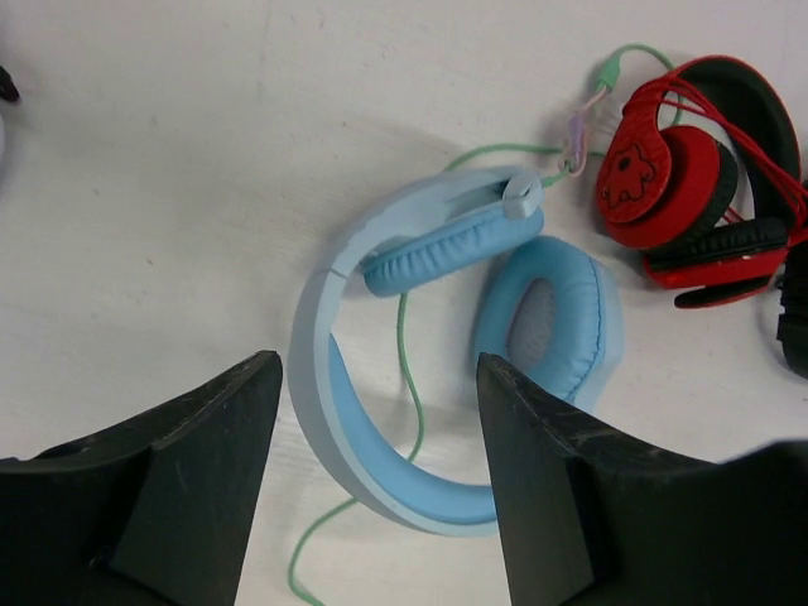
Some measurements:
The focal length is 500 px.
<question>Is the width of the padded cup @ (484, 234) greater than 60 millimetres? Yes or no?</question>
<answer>no</answer>
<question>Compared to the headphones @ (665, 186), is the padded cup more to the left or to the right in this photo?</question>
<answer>left</answer>
